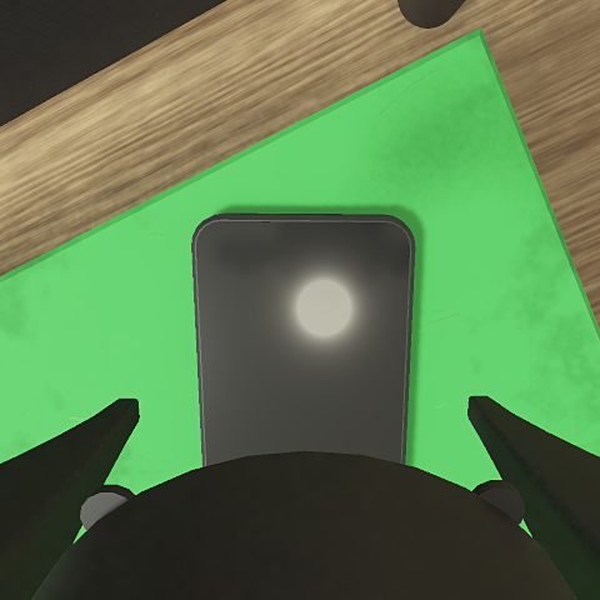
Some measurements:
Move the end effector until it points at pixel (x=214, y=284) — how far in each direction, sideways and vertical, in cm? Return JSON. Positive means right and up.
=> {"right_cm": -3.0, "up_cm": 0.7}
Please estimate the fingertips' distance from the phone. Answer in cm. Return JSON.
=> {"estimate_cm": 7.6}
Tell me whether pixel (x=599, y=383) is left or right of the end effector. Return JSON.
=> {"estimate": "right"}
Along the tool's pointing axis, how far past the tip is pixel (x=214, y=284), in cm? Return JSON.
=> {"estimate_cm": 7.7}
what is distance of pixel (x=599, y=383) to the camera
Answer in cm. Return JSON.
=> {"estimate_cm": 20.1}
